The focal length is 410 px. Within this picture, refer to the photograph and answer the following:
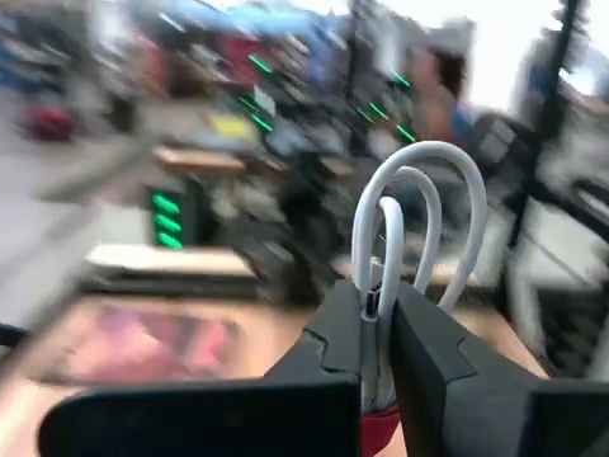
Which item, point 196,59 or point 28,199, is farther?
point 196,59

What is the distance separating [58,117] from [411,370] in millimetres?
5418

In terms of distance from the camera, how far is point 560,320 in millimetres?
700

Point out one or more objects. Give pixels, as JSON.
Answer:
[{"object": "white-and-red USB-C cable", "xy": [432, 221]}]

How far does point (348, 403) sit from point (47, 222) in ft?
11.319

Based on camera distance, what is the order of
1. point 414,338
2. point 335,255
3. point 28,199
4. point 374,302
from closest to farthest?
point 414,338
point 374,302
point 335,255
point 28,199

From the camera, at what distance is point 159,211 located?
2367mm

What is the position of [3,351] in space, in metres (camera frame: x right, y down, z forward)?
(-0.385, 0.158, 0.566)

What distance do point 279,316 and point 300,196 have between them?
25.2 cm

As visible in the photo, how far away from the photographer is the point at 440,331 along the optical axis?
73mm

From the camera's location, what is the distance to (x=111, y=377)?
53.7 centimetres

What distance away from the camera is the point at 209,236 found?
7.445 ft

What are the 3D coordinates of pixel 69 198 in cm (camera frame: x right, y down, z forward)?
(-183.4, -23.3, 342.1)

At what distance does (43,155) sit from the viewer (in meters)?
4.454

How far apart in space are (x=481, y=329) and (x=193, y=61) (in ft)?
15.824

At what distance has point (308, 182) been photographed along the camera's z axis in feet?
1.657

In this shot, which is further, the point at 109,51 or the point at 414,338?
the point at 109,51

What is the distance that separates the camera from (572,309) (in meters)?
0.692
